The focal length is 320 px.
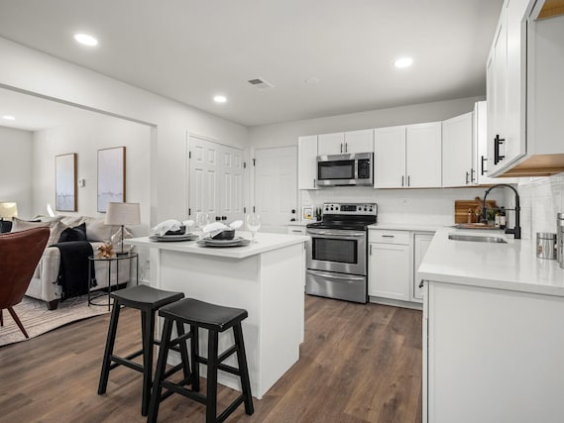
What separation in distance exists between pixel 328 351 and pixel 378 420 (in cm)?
83

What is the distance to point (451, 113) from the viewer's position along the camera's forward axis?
393 cm

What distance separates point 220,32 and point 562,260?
2.56 m

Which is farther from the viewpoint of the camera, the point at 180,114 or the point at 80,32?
the point at 180,114

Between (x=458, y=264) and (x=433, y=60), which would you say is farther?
(x=433, y=60)

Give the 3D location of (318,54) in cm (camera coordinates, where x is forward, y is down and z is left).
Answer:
(283, -139, -33)

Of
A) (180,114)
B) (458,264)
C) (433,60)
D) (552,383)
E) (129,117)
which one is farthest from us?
(180,114)

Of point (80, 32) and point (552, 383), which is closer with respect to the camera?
point (552, 383)

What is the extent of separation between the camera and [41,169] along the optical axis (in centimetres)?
628

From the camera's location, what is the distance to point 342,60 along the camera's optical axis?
9.61 feet

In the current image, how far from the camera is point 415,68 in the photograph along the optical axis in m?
3.08

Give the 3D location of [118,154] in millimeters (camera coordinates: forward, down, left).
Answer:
(4625, -831, 2363)

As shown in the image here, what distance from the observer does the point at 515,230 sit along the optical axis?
7.99ft

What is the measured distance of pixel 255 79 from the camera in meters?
3.39

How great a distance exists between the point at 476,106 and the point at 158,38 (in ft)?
9.69

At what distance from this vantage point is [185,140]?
426 cm

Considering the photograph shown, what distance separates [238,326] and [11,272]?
2.13 m

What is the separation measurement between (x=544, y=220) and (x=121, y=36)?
3.26m

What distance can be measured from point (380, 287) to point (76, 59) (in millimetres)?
3900

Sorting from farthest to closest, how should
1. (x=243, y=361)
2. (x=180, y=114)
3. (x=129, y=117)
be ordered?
(x=180, y=114), (x=129, y=117), (x=243, y=361)

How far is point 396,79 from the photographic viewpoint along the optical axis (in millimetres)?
3328

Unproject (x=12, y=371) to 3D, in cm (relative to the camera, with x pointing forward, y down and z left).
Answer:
(222, 111, 187)

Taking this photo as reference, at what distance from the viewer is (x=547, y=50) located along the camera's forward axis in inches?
44.0
